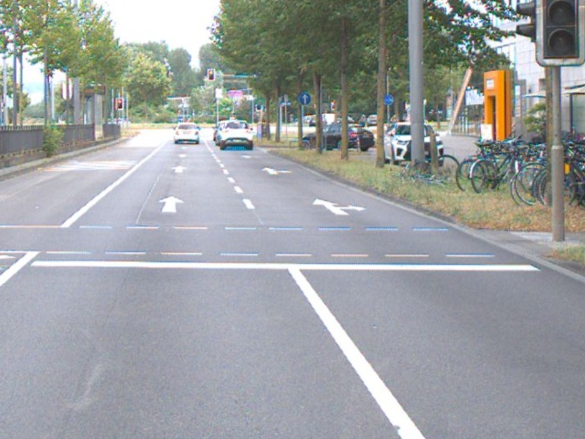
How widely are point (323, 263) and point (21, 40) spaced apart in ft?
123

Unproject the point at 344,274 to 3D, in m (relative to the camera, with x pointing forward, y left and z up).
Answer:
(14.57, -0.52, -0.53)

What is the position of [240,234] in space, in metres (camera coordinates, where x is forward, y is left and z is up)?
(19.43, 0.71, -0.19)

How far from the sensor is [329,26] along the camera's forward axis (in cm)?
5237

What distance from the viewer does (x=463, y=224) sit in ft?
70.5

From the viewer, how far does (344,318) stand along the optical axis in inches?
447

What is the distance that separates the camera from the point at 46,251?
54.4ft

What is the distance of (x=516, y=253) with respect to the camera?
17082mm

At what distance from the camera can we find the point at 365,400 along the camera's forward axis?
8.14 m

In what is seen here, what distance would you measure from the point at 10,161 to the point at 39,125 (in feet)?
33.5

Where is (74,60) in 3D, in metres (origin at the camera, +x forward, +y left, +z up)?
(72.03, 11.25, 7.77)

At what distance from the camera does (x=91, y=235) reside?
18733mm

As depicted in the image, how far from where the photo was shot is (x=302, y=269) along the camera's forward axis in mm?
15015

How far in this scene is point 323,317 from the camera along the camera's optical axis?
11.3 m
